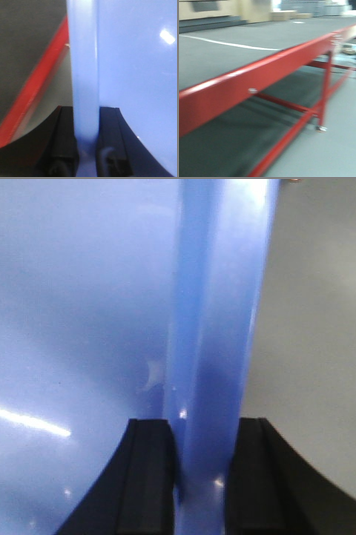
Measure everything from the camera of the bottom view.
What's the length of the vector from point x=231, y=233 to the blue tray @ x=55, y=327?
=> about 126 millimetres
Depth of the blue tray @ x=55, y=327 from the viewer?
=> about 191 millimetres
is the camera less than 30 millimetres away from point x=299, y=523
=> no
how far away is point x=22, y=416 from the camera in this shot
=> about 196 millimetres
